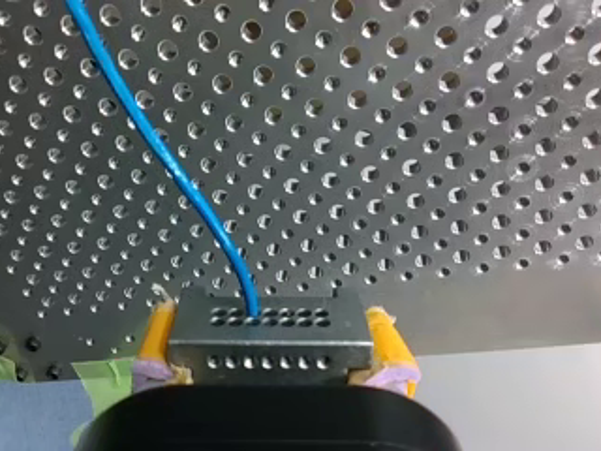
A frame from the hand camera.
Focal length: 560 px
distance from the surface at (113,386) to the surface at (327,228)? Measure in cm. Leave out the unit. -> 21.7
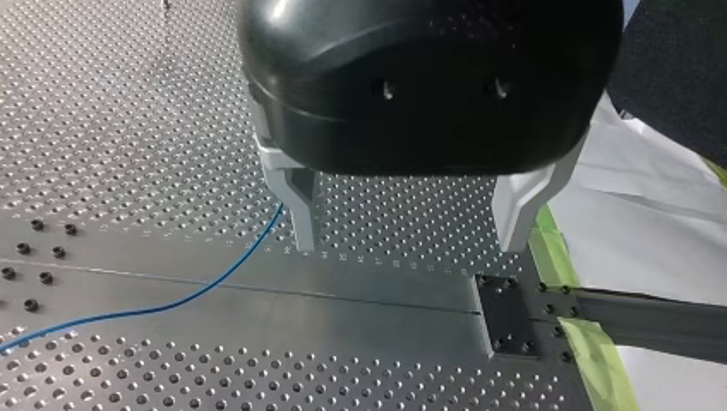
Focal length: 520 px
distance from the surface at (592,389) to the surface at (148,276)? Measure in cm. Leave out the unit. -> 43.9
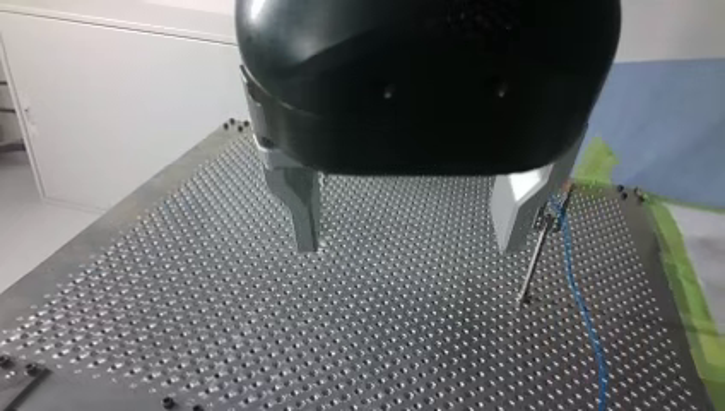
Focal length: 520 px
distance from the surface at (101,57) to the surface at (334,276)? Measure in cm. Leave out the unit. -> 132.3
